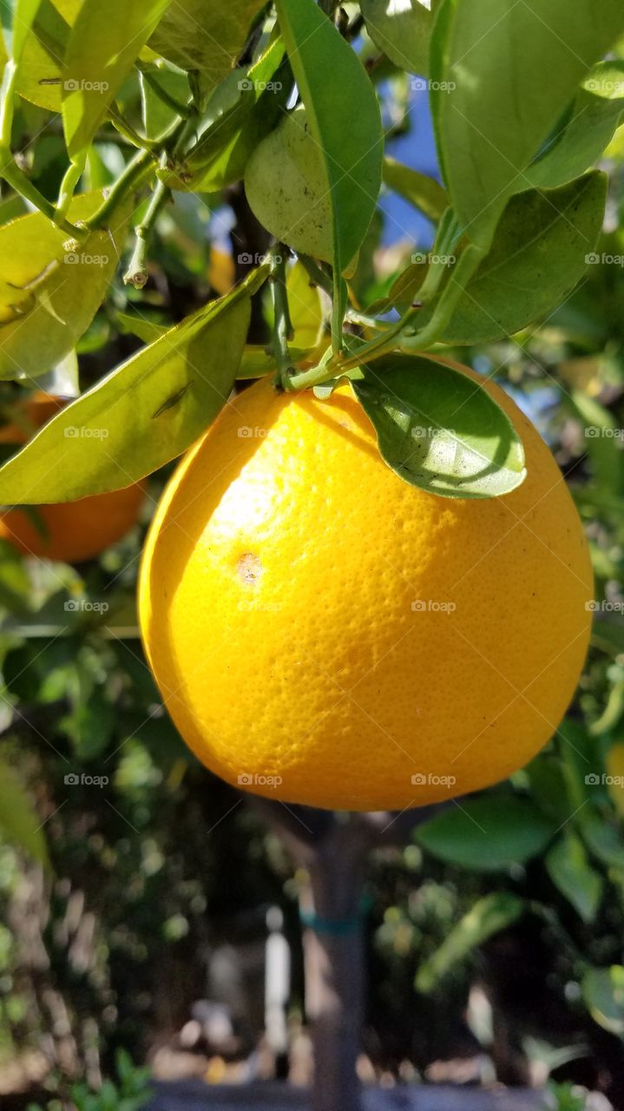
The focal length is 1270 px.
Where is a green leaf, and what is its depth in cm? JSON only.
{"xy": [531, 261], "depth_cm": 23.7}
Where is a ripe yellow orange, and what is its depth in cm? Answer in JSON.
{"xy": [360, 611], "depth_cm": 23.9}
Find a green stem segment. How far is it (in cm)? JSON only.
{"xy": [398, 330], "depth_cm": 22.0}
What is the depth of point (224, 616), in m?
0.24
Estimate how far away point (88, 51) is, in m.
0.21
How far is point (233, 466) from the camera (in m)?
0.25
